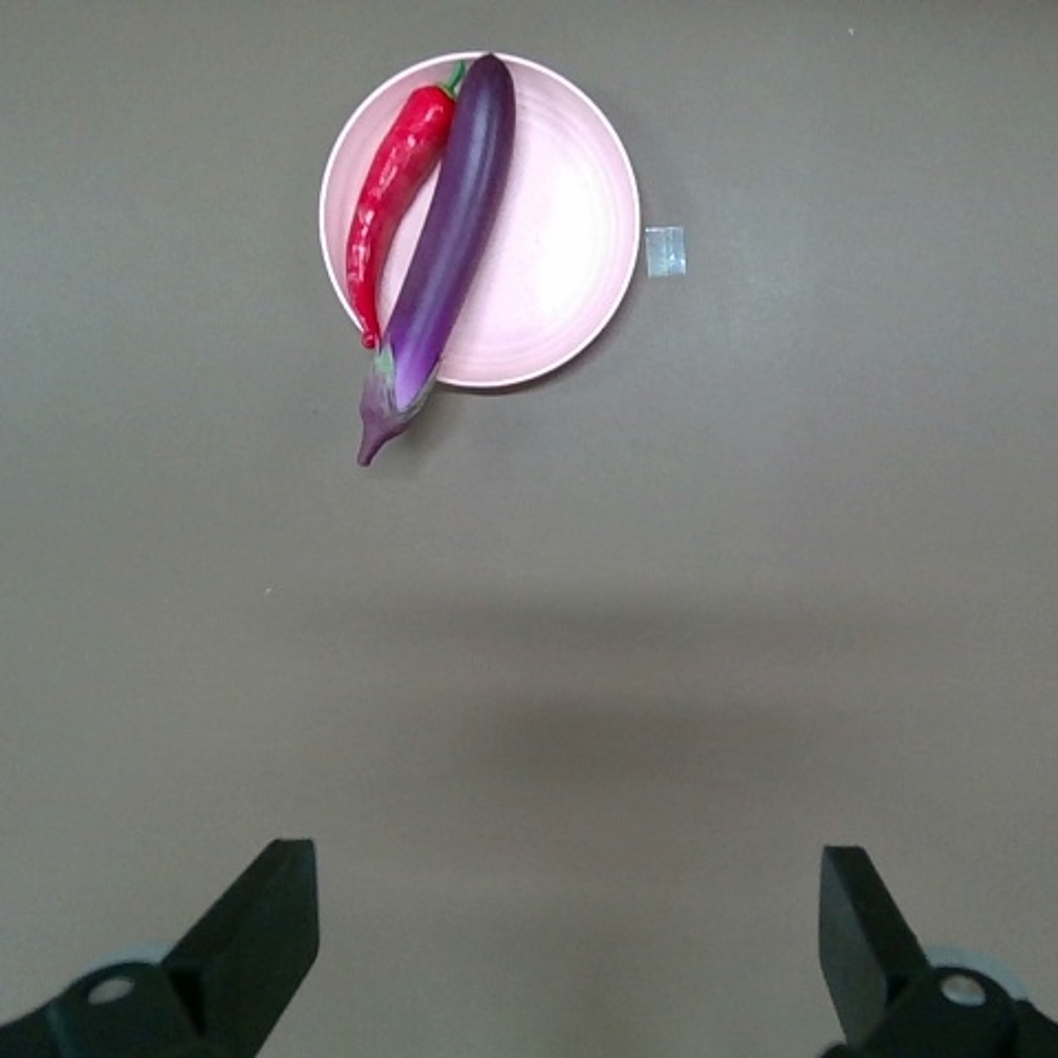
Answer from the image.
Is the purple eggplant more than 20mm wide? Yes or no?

yes

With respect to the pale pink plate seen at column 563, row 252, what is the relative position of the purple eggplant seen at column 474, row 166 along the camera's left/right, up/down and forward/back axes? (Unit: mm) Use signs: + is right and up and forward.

-49, 37, -42

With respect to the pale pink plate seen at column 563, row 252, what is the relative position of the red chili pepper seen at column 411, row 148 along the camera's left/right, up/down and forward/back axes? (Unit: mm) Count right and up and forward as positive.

-90, 53, -29

